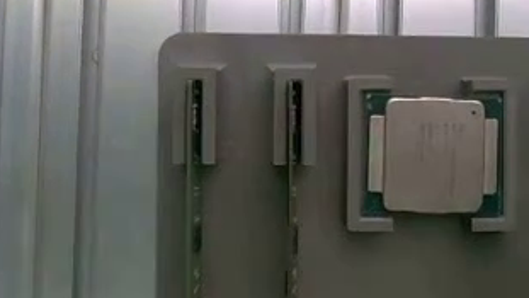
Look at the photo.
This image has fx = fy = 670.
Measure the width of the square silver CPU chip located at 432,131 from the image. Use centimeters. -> 3.8 cm
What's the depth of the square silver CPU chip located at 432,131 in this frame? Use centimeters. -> 25.2 cm
